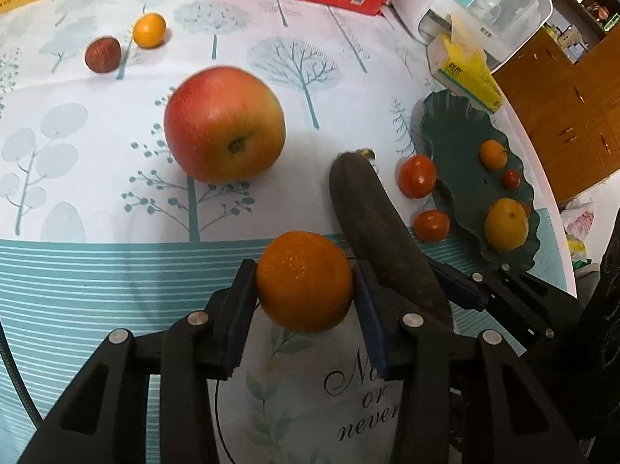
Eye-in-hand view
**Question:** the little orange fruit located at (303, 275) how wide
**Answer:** I'd estimate 3.9 cm.

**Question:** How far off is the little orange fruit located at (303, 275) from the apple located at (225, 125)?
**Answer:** That's roughly 7.9 cm.

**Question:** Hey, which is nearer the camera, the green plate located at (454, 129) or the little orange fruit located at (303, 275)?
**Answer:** That would be the little orange fruit.

